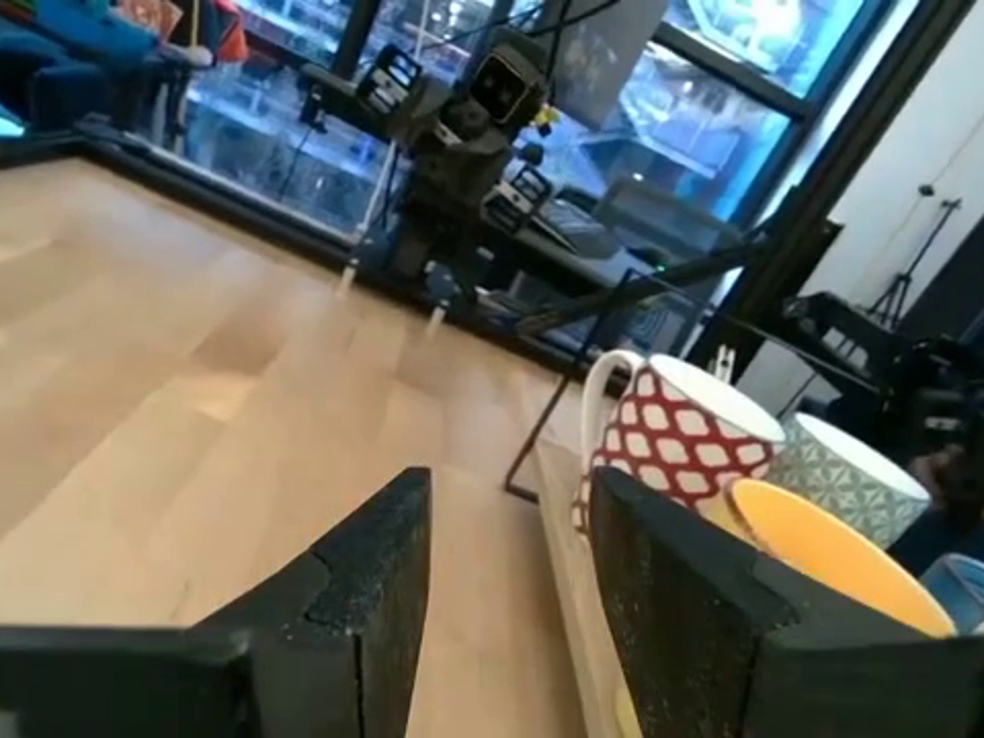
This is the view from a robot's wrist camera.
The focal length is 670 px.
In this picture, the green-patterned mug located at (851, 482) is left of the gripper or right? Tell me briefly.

Hmm, right.

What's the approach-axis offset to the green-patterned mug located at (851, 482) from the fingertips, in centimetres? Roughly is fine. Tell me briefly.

The green-patterned mug located at (851, 482): 20 cm.

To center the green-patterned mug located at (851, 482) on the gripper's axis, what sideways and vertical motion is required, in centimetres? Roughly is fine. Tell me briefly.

Move 20 cm to the right and 11 cm down.

